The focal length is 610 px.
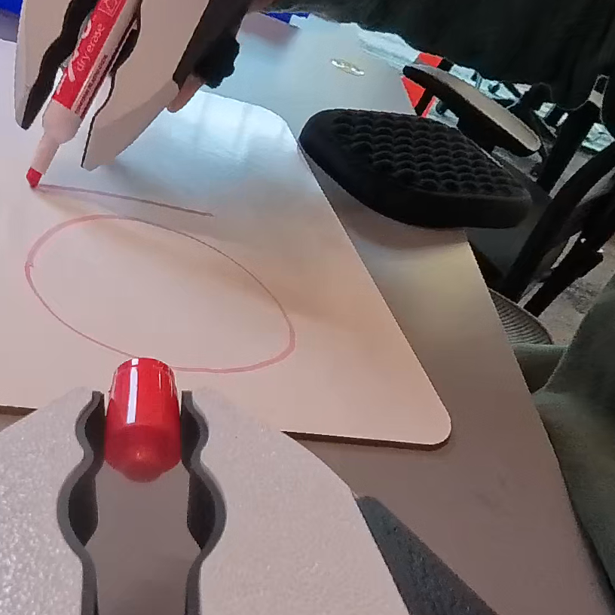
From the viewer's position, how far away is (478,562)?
23.3cm

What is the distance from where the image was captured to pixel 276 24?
720 millimetres

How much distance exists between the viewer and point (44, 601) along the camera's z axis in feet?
0.21

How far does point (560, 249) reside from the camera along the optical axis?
1257 mm

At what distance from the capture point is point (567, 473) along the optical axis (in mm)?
307

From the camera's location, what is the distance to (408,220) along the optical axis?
0.45 m
